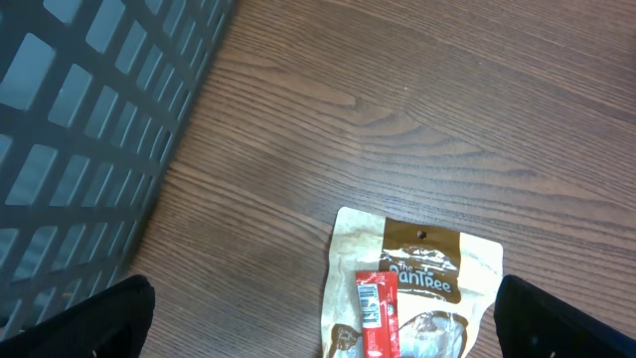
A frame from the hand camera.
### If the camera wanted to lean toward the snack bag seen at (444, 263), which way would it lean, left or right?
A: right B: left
A

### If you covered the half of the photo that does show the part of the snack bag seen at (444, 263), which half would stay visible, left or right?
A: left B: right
A

